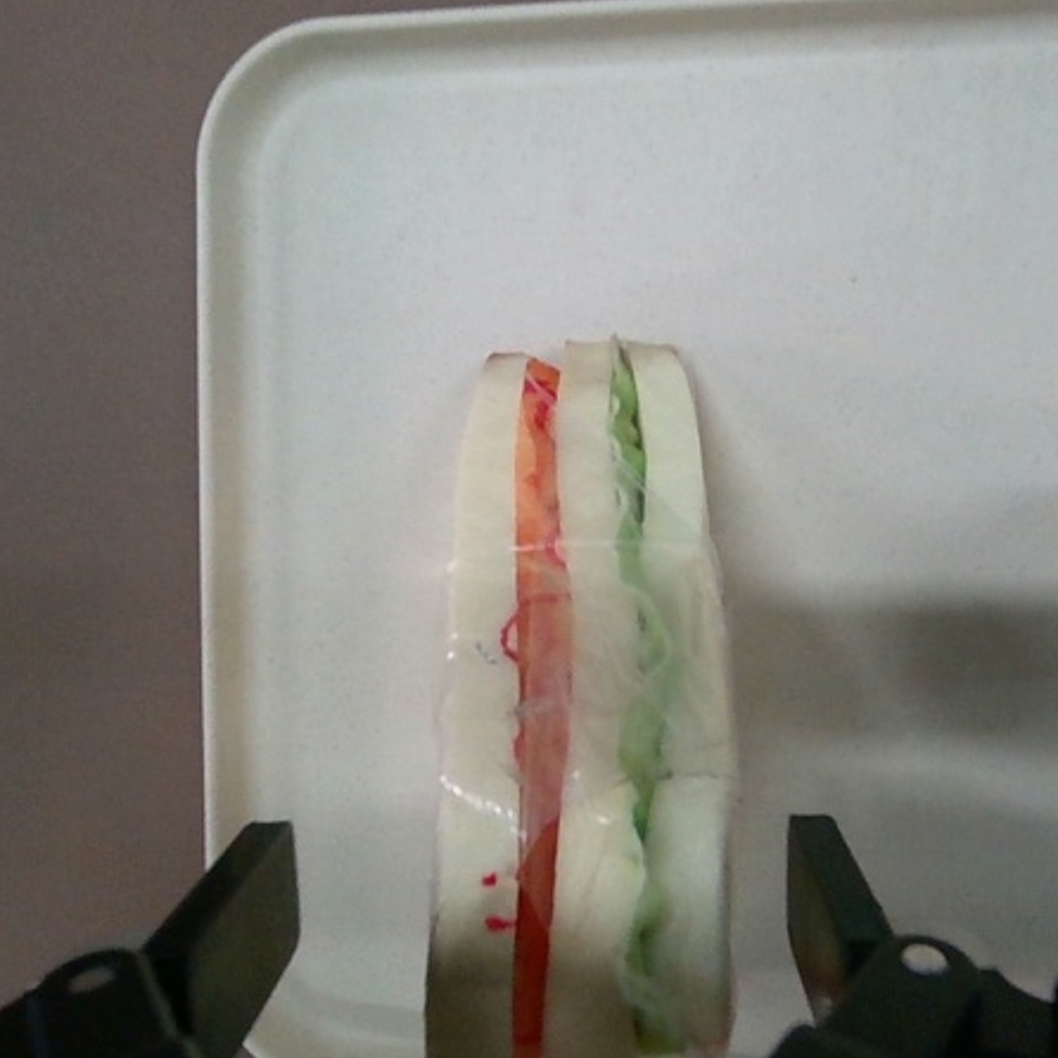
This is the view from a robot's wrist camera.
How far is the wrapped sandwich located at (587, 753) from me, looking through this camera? 5.1 inches
